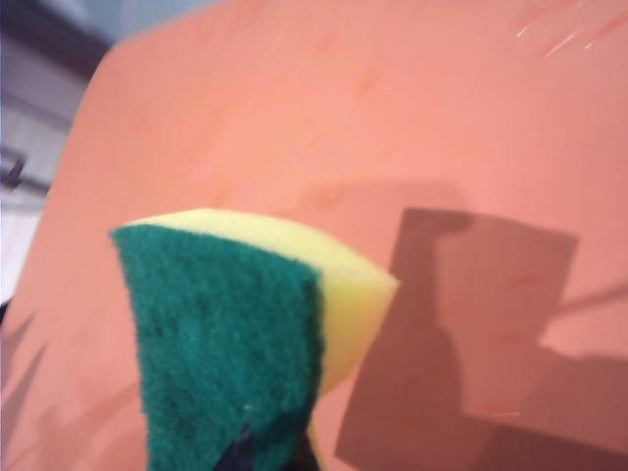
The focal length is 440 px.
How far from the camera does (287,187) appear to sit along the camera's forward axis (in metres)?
0.266

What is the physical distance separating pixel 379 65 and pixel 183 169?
0.555ft

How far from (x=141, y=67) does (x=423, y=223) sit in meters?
0.367

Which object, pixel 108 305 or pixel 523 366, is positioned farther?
pixel 108 305

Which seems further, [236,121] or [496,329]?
[236,121]

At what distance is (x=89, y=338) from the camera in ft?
1.135

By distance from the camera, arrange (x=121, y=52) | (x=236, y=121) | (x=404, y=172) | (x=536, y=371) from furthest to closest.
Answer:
(x=121, y=52)
(x=236, y=121)
(x=404, y=172)
(x=536, y=371)

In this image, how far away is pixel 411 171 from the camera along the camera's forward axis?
0.718 ft

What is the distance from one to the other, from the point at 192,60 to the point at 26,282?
28.1 cm

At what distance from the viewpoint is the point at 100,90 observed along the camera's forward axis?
0.492 m

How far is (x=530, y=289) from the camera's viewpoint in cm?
17.0

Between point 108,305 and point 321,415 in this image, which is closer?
point 321,415

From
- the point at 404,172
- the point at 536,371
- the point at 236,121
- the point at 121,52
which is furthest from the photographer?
the point at 121,52

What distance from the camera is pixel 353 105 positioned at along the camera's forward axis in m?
0.257

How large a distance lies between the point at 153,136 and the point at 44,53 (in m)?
0.326

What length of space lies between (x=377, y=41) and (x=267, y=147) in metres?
0.092

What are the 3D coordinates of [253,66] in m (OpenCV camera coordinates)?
(-0.048, -0.123, 0.328)

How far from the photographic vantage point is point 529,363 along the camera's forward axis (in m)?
0.162

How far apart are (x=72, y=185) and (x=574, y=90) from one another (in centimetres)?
45.0

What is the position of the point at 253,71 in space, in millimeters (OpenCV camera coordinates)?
(-48, -119, 327)

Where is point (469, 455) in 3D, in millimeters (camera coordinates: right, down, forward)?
(55, 81, 164)

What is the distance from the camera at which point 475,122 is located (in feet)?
0.679

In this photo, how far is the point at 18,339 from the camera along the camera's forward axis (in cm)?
42.5
